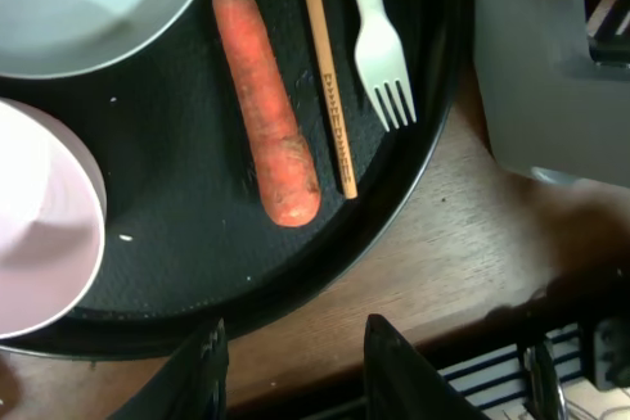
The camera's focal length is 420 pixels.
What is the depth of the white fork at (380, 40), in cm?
21.5
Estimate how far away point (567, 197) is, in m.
0.28
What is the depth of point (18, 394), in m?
0.27
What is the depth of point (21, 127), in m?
0.21
